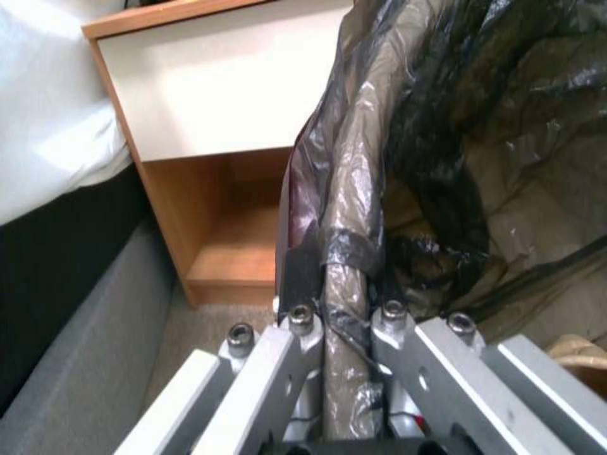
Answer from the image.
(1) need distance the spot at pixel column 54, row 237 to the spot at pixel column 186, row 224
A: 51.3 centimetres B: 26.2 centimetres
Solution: B: 26.2 centimetres
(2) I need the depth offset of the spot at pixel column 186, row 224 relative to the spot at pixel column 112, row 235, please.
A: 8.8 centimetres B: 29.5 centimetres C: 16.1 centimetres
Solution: C: 16.1 centimetres
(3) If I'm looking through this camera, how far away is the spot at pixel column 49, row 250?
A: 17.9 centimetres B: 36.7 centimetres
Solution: B: 36.7 centimetres
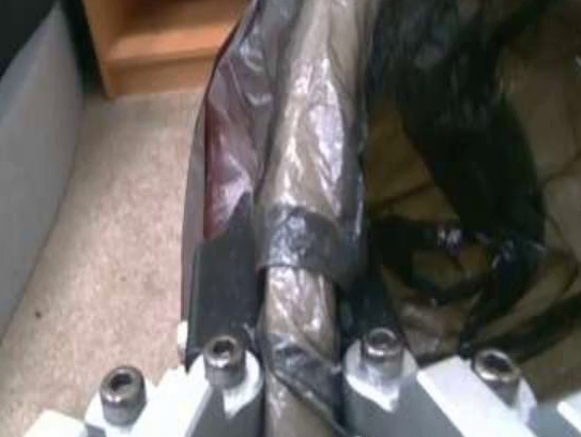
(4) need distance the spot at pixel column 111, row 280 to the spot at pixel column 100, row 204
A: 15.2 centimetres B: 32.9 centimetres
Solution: A: 15.2 centimetres
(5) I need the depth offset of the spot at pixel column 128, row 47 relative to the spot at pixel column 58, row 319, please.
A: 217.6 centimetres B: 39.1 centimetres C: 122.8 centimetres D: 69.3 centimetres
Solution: B: 39.1 centimetres
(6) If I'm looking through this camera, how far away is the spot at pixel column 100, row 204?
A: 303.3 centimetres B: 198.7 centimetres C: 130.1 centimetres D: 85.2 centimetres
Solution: D: 85.2 centimetres
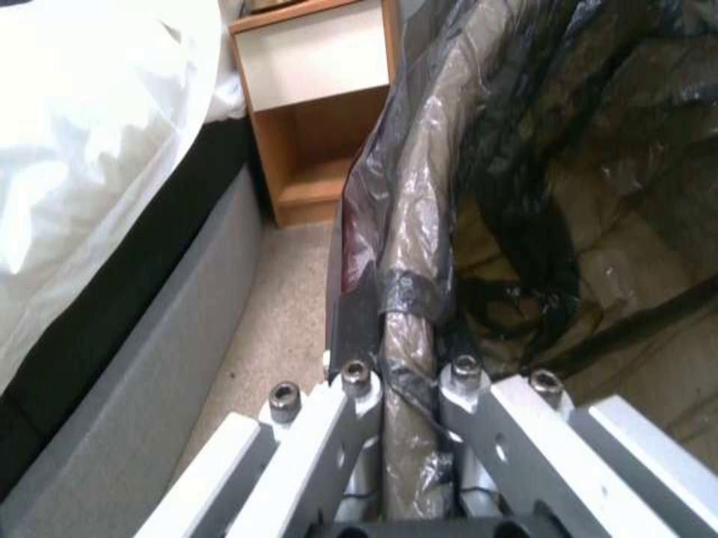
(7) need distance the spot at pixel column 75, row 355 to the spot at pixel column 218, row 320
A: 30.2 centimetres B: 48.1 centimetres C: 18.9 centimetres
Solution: A: 30.2 centimetres
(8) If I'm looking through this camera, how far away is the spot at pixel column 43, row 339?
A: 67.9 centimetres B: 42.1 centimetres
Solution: B: 42.1 centimetres
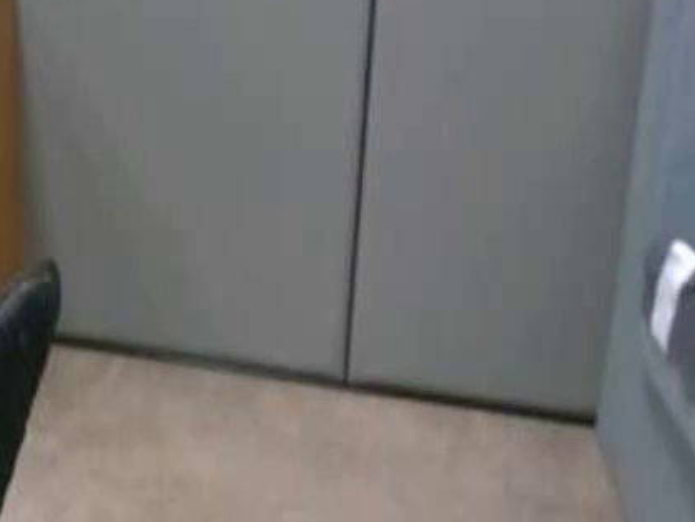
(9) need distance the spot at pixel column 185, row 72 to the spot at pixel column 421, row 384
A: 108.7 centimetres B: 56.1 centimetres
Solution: B: 56.1 centimetres
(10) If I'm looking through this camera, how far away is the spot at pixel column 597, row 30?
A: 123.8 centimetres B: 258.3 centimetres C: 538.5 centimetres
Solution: A: 123.8 centimetres
